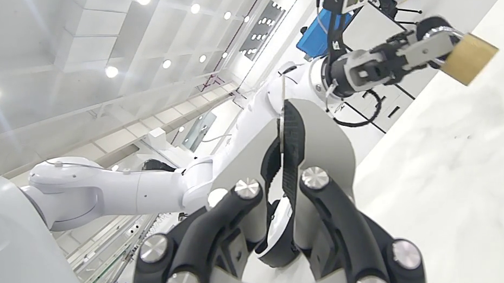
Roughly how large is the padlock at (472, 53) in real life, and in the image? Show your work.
True span ≈ 4.5 cm
Opposite edges: (453, 78), (483, 40)
Span in the image = √((483 - 453)² + (78 - 40)²) = 48 px
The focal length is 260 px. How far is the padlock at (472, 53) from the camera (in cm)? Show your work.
Depth = focal length · true span / span in the image = 260 · 4.5 / 48 = 24.4 cm
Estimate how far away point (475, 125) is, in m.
0.32
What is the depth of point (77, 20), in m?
3.14
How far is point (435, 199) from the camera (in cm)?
30.4
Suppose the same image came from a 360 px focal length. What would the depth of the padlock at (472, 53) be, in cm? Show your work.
Depth = focal length · true span / span in the image = 360 · 4.5 / 48 = 33.8 cm
